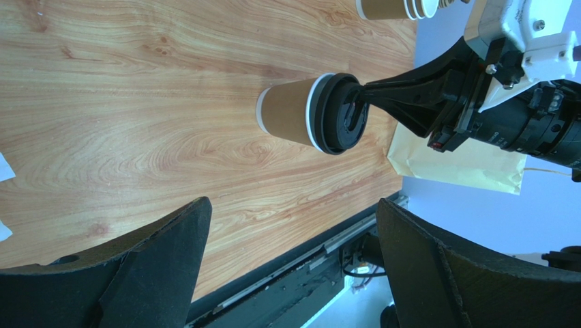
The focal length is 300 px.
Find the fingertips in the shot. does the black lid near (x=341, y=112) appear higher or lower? In the shot, the black lid near (x=341, y=112) appears higher than the fingertips.
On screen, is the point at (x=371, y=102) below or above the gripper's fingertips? In the photo, the point at (x=371, y=102) is above the gripper's fingertips.
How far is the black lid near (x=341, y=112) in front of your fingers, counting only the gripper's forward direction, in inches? That'd be 6 in.
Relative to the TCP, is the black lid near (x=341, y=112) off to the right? yes
